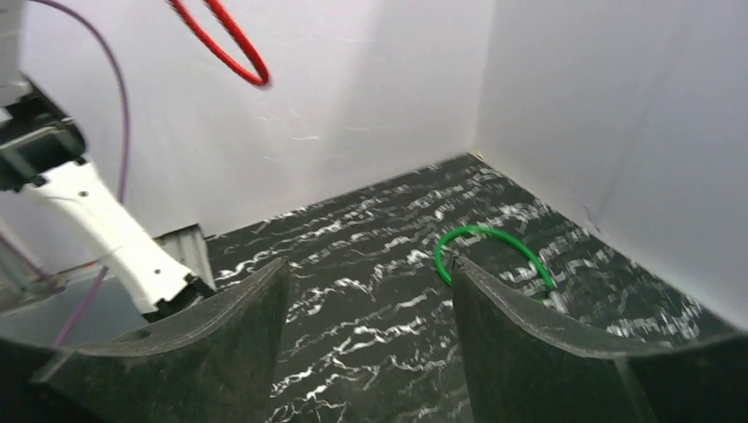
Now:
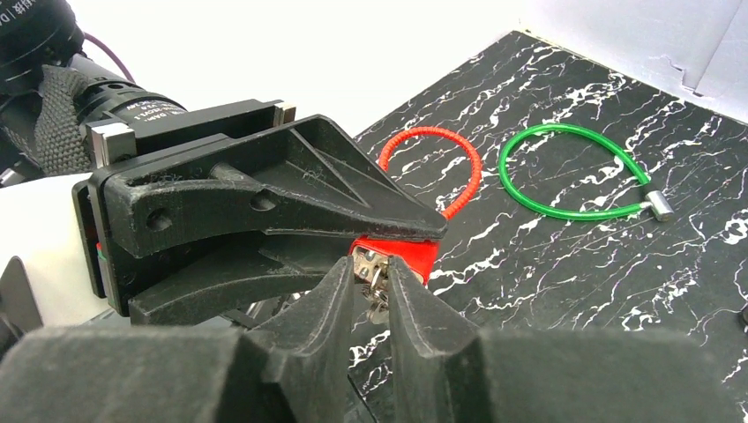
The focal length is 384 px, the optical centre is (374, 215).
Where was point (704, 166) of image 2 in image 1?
[596, 282]
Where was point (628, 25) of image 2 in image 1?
[551, 166]
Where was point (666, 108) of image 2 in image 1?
[572, 233]
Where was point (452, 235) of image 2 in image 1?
[383, 300]
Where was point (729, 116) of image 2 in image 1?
[620, 252]
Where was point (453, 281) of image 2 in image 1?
[375, 338]
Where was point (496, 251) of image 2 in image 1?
[418, 319]
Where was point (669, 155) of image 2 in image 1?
[573, 271]
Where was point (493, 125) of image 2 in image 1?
[436, 218]
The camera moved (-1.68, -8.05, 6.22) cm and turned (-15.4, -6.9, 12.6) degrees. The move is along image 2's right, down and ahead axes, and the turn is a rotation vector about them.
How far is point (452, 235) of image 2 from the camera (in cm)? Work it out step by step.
Same point in image 1: (383, 300)
Lens distortion: small
Without the rotation = (383, 300) rotated by (15.4, 6.9, -12.6) degrees = (436, 187)
Disparity in y = 187 - 235 = -48 px
Pixels from centre = 187 - 215 = -28 px
Depth = (focal length · move down - pixels from centre · move ahead) / disparity = (384 · (-8.05) - (-28) · 6.22) / (-48) = (-3091.2 - (-174.16)) / (-48) = -2917.04 / (-48) = 60.8 cm
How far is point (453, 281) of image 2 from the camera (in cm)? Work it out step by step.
Same point in image 1: (375, 338)
Lens distortion: small
Without the rotation = (375, 338) rotated by (15.4, 6.9, -12.6) degrees = (435, 224)
Disparity in y = 224 - 281 = -57 px
Pixels from centre = 224 - 215 = 9 px
Depth = (focal length · move down - pixels from centre · move ahead) / disparity = (384 · (-8.05) - 9 · 6.22) / (-57) = (-3091.2 - 55.98) / (-57) = -3147.18 / (-57) = 55.2 cm
